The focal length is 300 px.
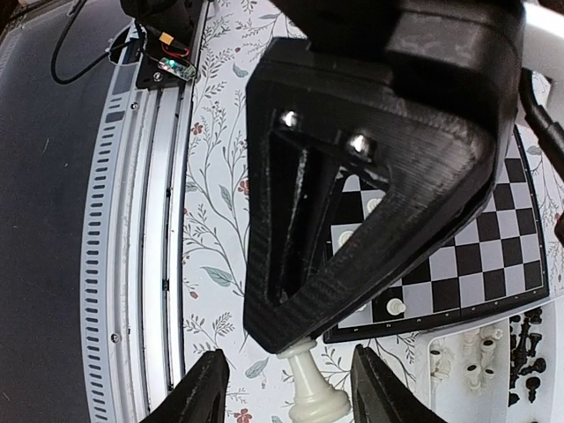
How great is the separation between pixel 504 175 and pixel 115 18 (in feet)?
2.03

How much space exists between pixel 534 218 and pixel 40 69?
77.6cm

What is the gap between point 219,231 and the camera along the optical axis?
29.6cm

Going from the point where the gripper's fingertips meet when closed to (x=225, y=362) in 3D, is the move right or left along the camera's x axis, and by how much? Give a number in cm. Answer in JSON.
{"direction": "left", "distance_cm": 2.1}

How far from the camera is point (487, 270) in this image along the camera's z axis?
10.30 inches

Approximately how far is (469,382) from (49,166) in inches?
22.74

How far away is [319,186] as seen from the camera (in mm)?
88

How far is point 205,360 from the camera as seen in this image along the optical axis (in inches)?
3.26

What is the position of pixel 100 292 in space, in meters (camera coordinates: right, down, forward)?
(-0.203, 0.091, 0.281)

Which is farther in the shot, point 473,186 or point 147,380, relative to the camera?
point 147,380

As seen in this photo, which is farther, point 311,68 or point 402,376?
point 402,376

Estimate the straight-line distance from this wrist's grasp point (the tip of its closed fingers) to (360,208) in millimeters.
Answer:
207

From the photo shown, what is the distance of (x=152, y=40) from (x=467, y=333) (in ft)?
1.67

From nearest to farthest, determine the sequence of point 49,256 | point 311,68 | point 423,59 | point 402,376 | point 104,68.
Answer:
point 423,59 < point 311,68 < point 402,376 < point 49,256 < point 104,68

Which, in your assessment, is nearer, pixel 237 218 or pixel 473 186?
pixel 473 186

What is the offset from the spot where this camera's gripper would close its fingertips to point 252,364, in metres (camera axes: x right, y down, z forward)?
(-0.032, 0.098, 0.172)

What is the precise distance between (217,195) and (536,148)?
425mm

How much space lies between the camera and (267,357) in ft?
0.87

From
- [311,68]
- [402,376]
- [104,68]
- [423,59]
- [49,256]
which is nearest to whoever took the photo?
[423,59]

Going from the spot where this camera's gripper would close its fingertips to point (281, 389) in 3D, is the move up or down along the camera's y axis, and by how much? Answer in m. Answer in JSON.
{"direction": "down", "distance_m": 0.123}

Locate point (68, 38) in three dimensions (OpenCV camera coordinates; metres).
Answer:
(-0.383, -0.305, 0.378)

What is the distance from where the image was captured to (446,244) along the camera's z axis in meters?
0.27

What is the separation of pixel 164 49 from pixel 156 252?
0.26 metres

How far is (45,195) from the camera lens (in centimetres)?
31.0

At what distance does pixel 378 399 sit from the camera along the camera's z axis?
6.2 centimetres

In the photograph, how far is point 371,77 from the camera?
0.06 metres

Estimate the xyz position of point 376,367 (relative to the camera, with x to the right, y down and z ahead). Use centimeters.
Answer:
(2.7, 4.5, 7.6)
